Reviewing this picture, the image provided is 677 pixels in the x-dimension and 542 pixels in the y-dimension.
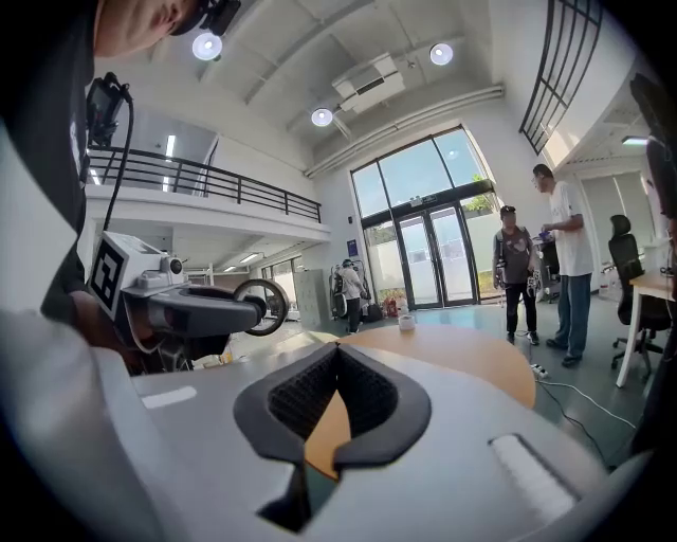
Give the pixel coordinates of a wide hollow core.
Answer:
(282,307)

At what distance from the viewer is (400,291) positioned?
3.77 meters

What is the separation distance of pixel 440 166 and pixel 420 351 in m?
4.19

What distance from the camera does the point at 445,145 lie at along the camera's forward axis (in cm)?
291.7

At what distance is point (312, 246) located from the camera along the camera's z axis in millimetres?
4931

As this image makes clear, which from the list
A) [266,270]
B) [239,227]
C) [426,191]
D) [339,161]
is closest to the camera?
[239,227]

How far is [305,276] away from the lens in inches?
182.90

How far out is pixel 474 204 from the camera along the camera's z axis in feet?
9.04

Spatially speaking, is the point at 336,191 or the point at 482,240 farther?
the point at 336,191

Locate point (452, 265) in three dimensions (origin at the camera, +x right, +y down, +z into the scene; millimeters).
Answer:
(2490, -33, 3143)

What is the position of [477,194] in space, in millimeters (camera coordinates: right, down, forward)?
(2965, -1561, 2656)

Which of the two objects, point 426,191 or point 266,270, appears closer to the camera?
point 426,191

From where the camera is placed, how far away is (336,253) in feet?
14.47

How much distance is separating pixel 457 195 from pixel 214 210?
15.798 ft

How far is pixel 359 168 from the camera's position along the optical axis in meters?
4.27

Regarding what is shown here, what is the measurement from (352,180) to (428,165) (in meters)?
2.10

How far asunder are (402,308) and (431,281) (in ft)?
3.13

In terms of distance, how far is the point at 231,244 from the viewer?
3608 millimetres
